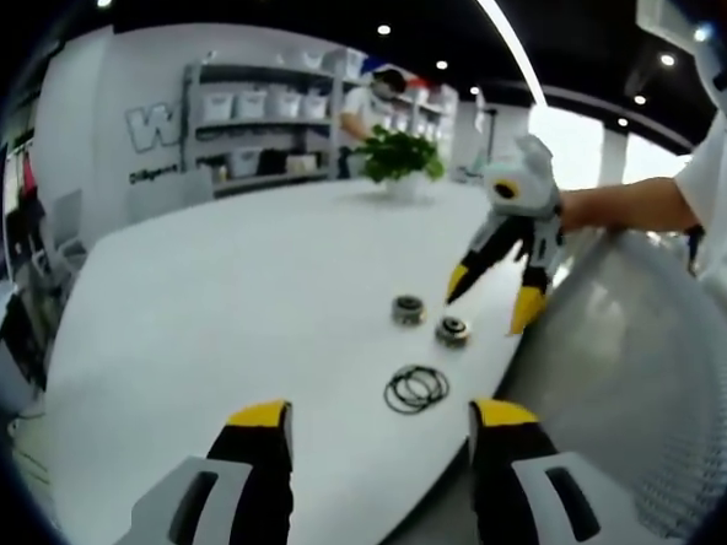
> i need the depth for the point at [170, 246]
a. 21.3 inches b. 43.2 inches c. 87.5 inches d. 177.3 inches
a. 21.3 inches
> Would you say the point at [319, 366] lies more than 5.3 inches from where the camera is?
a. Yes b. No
a. Yes
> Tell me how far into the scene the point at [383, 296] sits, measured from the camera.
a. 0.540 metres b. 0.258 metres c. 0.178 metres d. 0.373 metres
d. 0.373 metres
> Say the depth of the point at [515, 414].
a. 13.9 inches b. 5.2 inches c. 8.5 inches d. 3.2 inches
d. 3.2 inches
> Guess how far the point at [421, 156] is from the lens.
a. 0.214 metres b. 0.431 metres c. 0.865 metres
c. 0.865 metres
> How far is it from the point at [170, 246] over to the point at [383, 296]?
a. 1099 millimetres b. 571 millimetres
b. 571 millimetres
